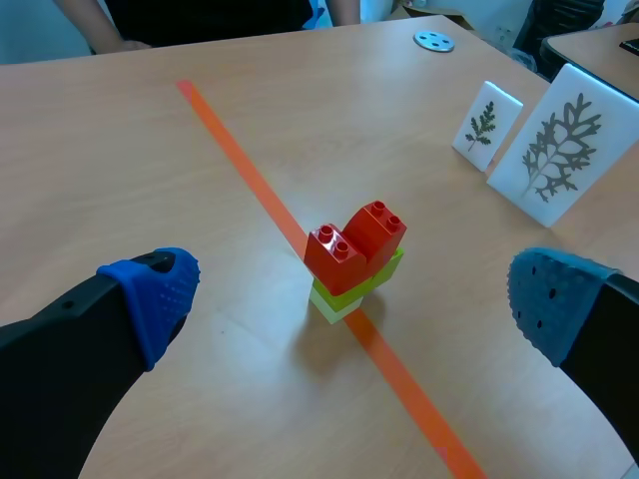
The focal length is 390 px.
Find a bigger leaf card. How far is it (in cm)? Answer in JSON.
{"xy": [559, 145], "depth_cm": 39.6}
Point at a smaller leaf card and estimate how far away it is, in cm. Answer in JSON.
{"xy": [489, 124], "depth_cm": 46.0}
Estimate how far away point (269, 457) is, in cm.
25.6
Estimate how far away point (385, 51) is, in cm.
62.2
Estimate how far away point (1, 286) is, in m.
0.30
